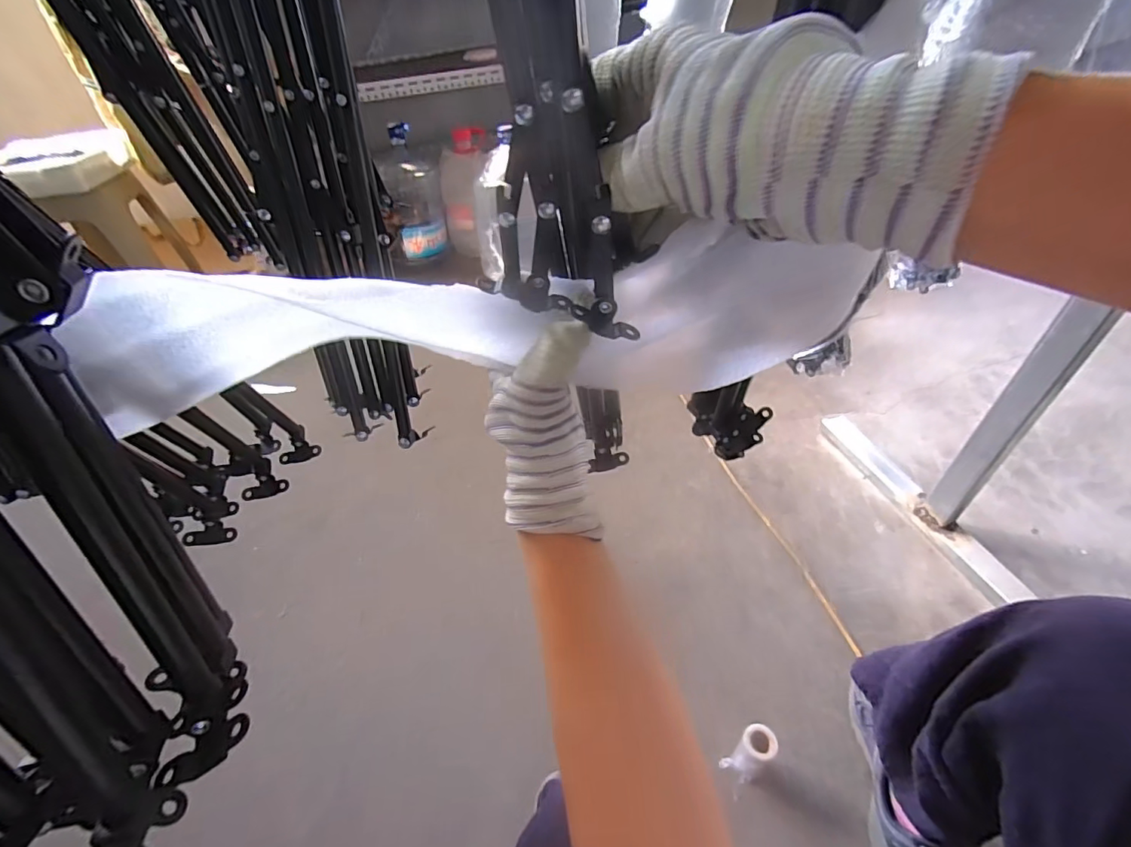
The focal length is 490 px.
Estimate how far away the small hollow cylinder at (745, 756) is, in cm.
64.7
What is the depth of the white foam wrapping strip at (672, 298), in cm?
24.5
